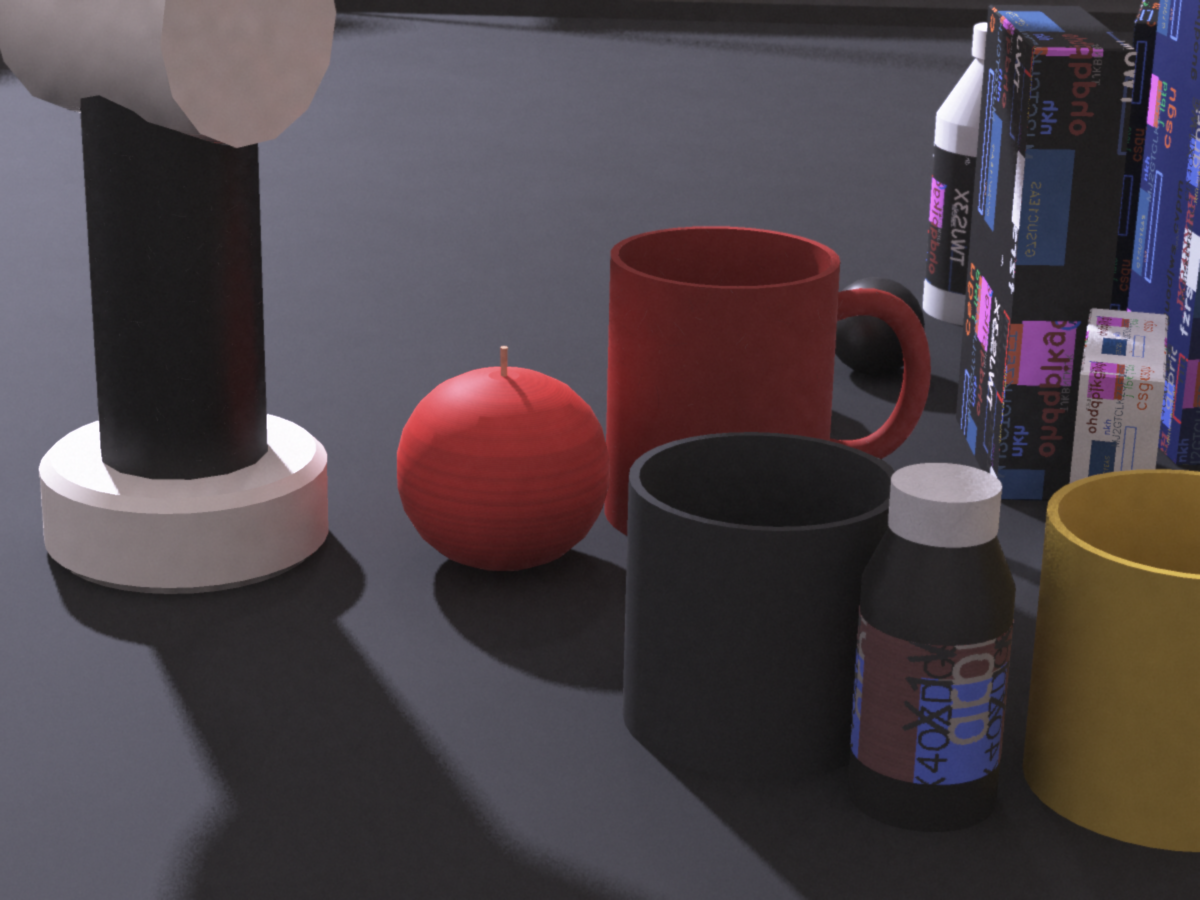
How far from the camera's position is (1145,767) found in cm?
62.9

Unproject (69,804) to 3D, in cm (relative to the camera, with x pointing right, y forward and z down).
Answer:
(-14.9, 64.6, 10.0)

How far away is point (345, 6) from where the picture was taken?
73.23 inches

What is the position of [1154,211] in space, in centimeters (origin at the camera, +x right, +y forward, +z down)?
(22.5, 93.4, -9.7)

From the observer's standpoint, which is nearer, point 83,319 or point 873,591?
point 873,591

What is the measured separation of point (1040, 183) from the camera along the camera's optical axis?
2.742 ft

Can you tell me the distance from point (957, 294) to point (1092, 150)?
10.16 inches

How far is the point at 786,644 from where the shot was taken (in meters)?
0.654

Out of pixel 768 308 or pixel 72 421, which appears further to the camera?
pixel 72 421

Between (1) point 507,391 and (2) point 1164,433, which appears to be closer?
(1) point 507,391

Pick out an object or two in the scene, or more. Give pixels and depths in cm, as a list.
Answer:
- box (1040, 235): 84.3 cm
- bottle (933, 654): 62.3 cm

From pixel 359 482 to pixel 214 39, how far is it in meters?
0.215

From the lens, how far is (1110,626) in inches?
24.53

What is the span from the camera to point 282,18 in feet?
2.445

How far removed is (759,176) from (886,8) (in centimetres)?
54.0

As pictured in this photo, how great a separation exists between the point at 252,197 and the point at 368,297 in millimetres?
339

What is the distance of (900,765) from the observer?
0.637m

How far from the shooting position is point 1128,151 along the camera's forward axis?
97.6cm
